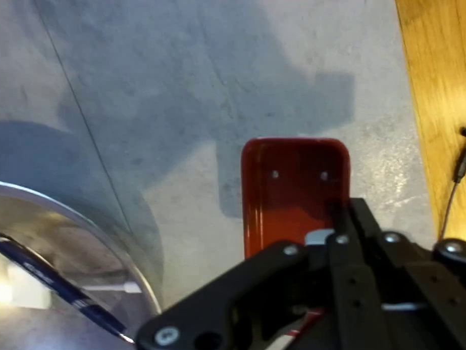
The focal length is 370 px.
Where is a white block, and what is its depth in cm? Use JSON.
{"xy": [28, 291], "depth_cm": 28.8}
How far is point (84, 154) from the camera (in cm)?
27.0
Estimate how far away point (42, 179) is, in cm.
27.7
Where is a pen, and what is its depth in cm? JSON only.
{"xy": [53, 281], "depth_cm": 26.3}
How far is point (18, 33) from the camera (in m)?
0.250
